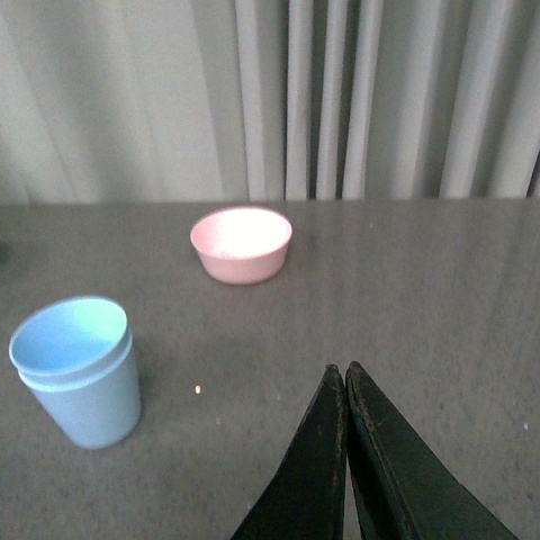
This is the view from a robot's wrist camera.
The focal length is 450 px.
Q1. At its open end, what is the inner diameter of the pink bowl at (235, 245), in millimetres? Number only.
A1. 112

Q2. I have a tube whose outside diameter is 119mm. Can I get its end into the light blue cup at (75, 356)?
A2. No

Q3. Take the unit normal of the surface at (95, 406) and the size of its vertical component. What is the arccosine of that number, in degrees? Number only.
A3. 85

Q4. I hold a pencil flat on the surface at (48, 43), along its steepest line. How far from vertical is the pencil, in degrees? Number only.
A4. 4

